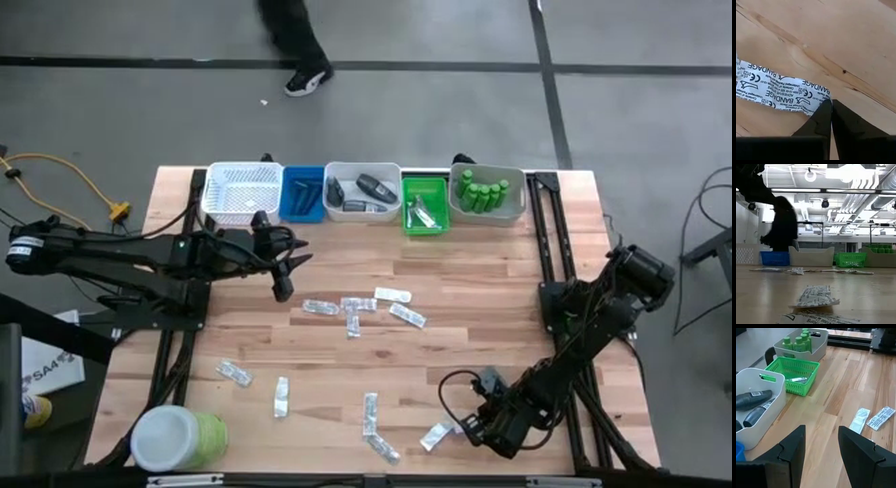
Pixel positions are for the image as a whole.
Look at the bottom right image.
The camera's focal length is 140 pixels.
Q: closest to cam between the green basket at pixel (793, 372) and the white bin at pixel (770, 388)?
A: That would be the white bin.
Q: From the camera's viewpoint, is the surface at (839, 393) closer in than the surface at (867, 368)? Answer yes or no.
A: Yes.
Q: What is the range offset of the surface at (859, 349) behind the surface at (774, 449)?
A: Approximately 54.5 cm.
